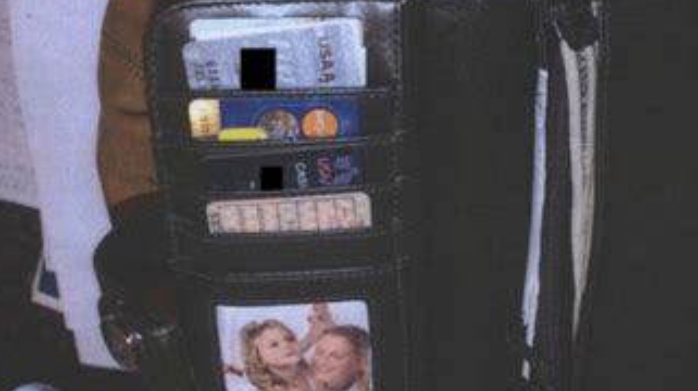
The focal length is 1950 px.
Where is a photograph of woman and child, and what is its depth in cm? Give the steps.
Location: (298, 370)
Edge pixels: (220, 348), (370, 389)
Span in the image = √((370 − 220)² + (389 − 348)²) = 156 px
Actual span ≈ 7.8 cm
Distance = focal length × actual span / span in the image = 1950 × 7.8 / 156 = 97.5 cm
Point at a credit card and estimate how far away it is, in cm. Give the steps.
Location: (290, 53)
Edge pixels: (185, 61), (364, 51)
Span in the image = √((364 − 185)² + (61 − 51)²) = 179 px
Actual span ≈ 8.3 cm
Distance = focal length × actual span / span in the image = 1950 × 8.3 / 179 = 90.4 cm
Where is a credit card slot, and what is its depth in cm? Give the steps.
Location: (285, 31)
Edge pixels: (148, 44), (401, 35)
Span in the image = √((401 − 148)² + (44 − 35)²) = 253 px
Actual span ≈ 11.7 cm
Distance = focal length × actual span / span in the image = 1950 × 11.7 / 253 = 90.2 cm
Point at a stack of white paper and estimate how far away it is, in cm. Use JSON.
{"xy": [66, 109], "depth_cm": 108.4}
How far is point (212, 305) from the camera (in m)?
0.95
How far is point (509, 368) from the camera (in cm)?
101.4
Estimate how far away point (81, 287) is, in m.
1.12
